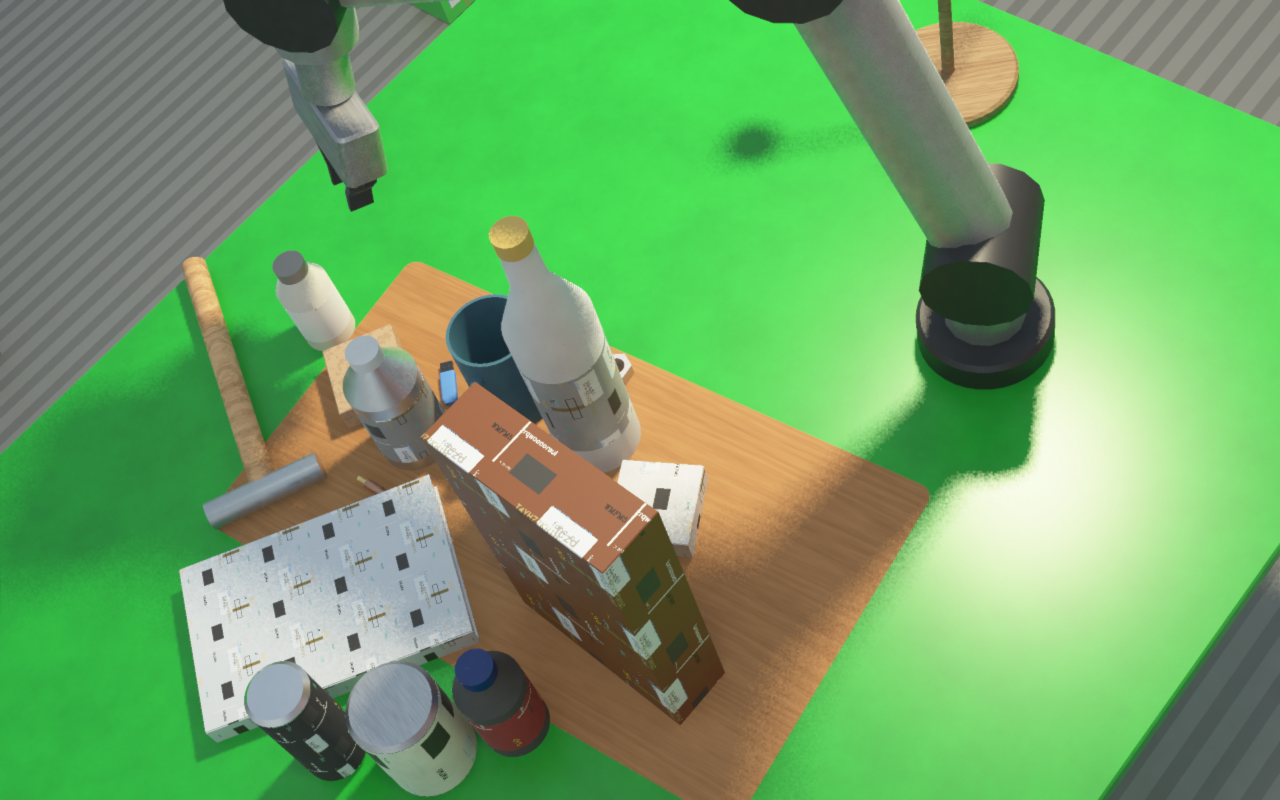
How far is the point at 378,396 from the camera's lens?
1355 mm

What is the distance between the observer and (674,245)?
4.993 ft

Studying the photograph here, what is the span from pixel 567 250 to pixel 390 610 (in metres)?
0.40

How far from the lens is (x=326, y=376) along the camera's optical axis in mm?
1524

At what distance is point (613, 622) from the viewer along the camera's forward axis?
113.5 centimetres

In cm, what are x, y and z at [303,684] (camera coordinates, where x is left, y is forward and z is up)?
(25.4, 120.4, -21.4)

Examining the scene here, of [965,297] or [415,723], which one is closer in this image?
[415,723]

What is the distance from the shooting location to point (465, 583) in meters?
1.38

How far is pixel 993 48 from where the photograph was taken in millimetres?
1552

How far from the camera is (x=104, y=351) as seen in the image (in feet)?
8.44

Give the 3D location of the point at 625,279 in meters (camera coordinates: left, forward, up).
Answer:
(0.014, 1.512, 0.114)

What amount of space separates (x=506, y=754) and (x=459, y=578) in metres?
0.17

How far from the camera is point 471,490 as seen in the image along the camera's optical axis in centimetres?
113.5

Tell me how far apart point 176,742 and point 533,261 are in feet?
1.73

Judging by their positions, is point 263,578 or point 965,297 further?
point 263,578

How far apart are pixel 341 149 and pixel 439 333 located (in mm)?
273

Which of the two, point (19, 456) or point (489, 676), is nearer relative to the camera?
point (489, 676)
